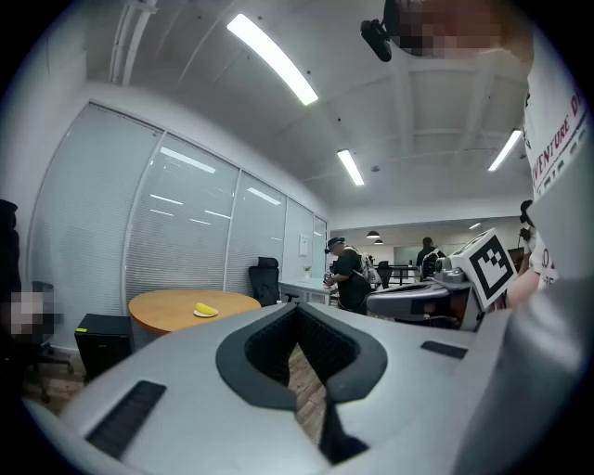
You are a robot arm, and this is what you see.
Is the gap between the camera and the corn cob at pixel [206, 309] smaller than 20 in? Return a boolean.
False
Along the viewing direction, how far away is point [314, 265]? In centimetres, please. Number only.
341.6
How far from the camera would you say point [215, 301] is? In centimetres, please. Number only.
98.8
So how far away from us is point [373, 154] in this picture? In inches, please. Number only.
110.3
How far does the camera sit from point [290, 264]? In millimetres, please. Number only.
2627
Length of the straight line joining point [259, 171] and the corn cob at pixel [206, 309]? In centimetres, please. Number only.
209.5
